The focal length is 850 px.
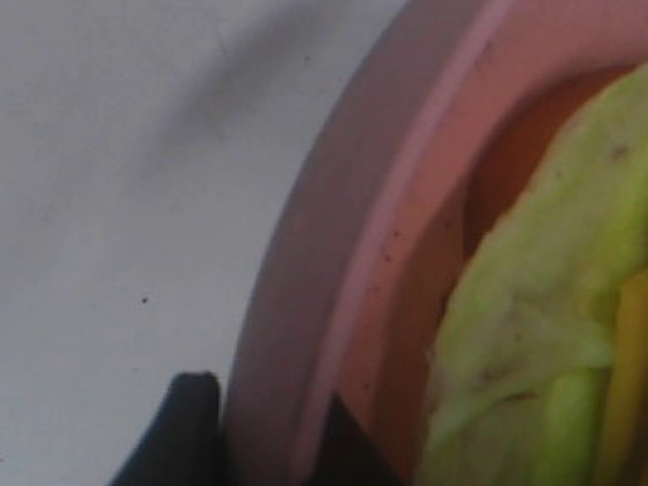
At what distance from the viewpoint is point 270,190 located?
27.9 cm

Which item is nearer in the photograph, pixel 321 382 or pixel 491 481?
pixel 321 382

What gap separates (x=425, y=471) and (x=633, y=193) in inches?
2.07

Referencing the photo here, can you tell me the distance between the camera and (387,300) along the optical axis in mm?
130

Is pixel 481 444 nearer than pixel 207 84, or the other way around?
pixel 481 444

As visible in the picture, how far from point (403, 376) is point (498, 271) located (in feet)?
0.070

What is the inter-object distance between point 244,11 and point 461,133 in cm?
14.2

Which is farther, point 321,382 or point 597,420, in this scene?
point 597,420

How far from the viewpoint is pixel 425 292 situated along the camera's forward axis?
0.134m

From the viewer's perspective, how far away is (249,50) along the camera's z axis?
0.860ft

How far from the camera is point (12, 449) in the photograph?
0.248 metres

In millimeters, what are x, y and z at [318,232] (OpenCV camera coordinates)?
(-1, -1, 93)

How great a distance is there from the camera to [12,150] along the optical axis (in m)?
0.226

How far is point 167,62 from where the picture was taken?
0.247 m

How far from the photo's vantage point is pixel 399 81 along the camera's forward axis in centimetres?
9.5

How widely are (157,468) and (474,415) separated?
2.24 inches

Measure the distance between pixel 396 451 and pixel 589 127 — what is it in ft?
0.190

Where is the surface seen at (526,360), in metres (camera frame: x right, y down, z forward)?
(0.030, 0.017, 0.131)

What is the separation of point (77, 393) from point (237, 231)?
7.1 centimetres

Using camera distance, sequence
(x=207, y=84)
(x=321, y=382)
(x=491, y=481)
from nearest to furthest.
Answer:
(x=321, y=382) → (x=491, y=481) → (x=207, y=84)

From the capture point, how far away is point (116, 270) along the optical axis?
0.253 meters

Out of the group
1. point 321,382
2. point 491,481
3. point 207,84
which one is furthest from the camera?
point 207,84

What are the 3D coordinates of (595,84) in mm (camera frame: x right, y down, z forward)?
(43, -26, 141)
